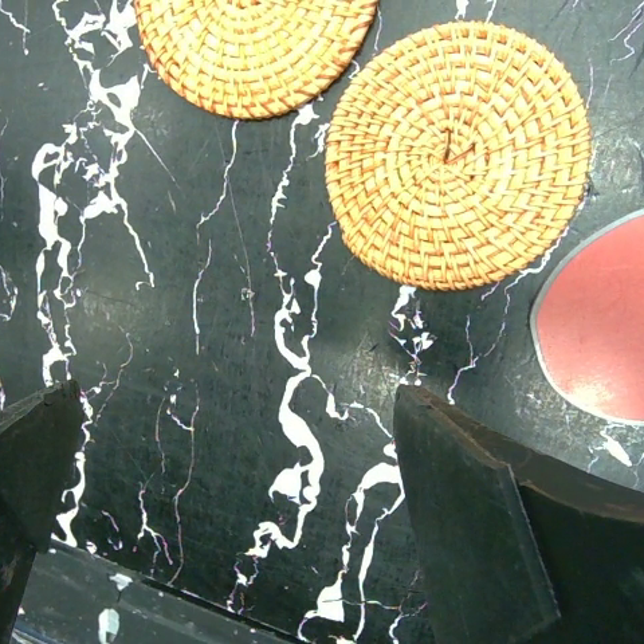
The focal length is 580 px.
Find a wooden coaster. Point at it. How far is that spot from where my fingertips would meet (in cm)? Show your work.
Where the fingertips would meet: at (232, 397), depth ≈ 14.9 cm
Wooden coaster: at (456, 146), depth ≈ 22.0 cm
Forward = object depth - fingertip depth = 22.0 - 14.9 = 7.1 cm
Right of the fingertips ≈ 8.1 cm
Down from the fingertips ≈ -8.6 cm
Straight-line distance = √(forward² + right² + down²) = √(7.1² + 8.1² + (-8.6)²) = 13.8 cm
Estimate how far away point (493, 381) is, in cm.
23.4
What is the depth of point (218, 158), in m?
0.259
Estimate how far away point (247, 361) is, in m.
0.271
